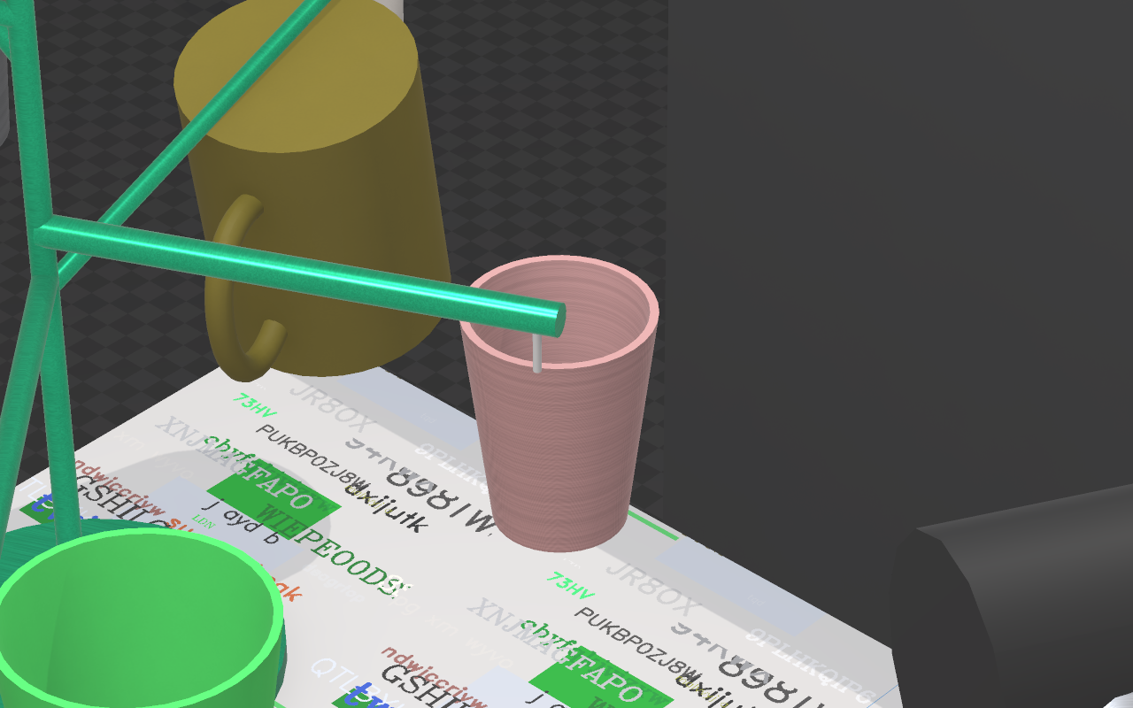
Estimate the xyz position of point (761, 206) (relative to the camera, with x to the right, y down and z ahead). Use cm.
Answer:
(8.4, -6.4, 181.4)

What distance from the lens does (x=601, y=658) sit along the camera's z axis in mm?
1500

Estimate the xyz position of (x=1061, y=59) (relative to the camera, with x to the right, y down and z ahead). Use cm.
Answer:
(19.5, -11.6, 165.2)

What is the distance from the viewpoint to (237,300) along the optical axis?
1.499 meters

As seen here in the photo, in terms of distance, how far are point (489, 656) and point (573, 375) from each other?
18.1 cm

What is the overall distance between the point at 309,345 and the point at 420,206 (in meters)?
0.066

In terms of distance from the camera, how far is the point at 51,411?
1425 mm

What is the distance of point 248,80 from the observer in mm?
1449

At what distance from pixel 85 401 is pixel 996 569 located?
1.881m

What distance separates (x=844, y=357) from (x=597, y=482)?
44.6 cm

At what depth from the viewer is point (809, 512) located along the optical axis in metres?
1.883

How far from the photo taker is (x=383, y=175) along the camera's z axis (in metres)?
1.454

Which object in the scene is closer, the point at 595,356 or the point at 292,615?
the point at 595,356

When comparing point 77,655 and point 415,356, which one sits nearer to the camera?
point 77,655

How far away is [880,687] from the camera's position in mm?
1486

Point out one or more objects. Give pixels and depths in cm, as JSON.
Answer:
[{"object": "mug", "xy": [314, 182], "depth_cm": 144.1}]

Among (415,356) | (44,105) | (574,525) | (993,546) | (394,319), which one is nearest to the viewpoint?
(993,546)

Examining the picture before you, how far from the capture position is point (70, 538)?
1.456 meters
